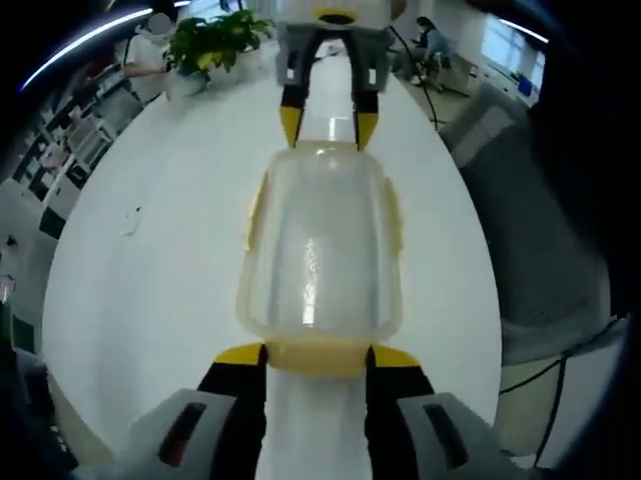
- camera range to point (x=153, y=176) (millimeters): 336
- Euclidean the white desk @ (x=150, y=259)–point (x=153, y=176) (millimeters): 217
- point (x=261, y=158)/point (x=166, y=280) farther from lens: point (x=261, y=158)
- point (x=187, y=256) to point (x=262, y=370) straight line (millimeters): 223
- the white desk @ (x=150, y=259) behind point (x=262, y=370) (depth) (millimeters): 163
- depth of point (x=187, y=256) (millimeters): 246
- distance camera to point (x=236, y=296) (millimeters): 221
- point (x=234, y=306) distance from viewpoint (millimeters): 216
